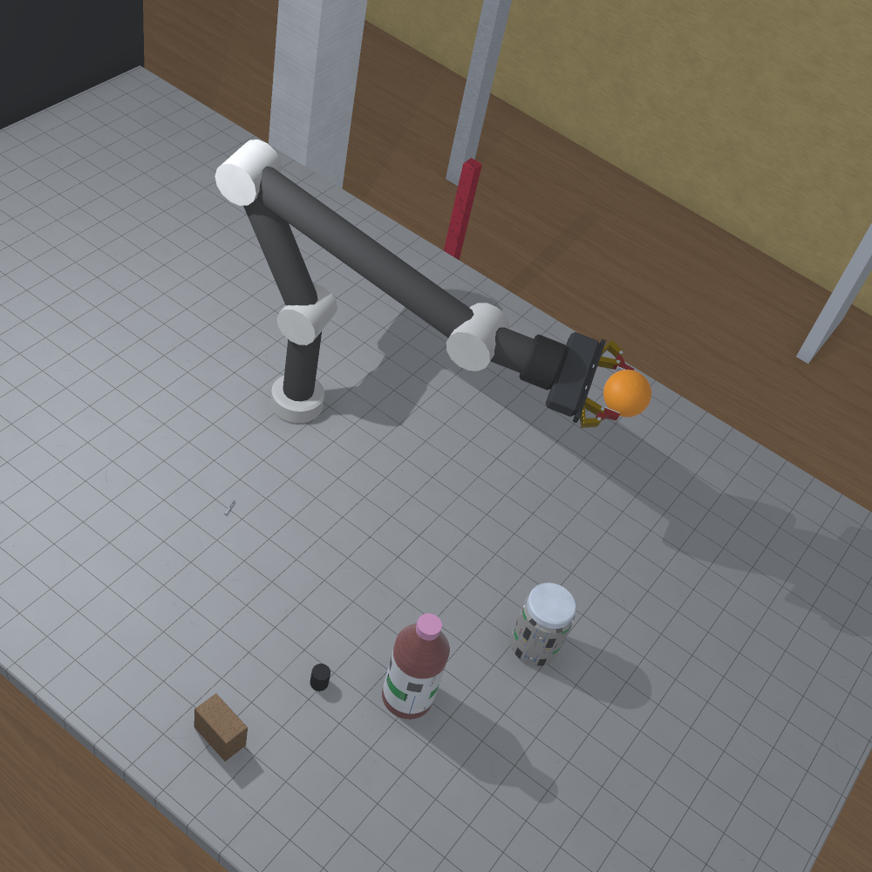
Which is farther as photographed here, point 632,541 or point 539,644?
point 632,541

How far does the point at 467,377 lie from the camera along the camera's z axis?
1.929 meters

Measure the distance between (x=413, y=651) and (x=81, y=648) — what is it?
437 mm

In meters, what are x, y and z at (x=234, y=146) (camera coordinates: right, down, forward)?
(-0.393, -0.564, 2.239)

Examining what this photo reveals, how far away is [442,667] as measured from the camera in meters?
1.421

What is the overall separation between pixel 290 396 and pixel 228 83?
2.465 meters

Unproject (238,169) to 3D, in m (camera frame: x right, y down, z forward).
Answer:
(-0.258, -0.348, 1.505)

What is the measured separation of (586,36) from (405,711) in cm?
288.9

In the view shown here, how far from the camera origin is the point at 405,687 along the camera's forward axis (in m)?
1.438

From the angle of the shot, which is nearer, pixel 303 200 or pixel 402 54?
pixel 303 200

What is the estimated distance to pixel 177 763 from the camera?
55.24 inches

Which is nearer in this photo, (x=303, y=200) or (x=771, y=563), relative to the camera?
(x=303, y=200)

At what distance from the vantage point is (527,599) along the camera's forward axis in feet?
5.046

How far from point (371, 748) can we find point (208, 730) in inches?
8.11

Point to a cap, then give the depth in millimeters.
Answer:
(320, 677), 1481 millimeters

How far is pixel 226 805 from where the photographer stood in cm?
137.9

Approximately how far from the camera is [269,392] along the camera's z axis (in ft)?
6.002

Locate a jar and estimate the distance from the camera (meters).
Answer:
(543, 623), 1.505 meters

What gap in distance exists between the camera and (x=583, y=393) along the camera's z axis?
150.1 centimetres
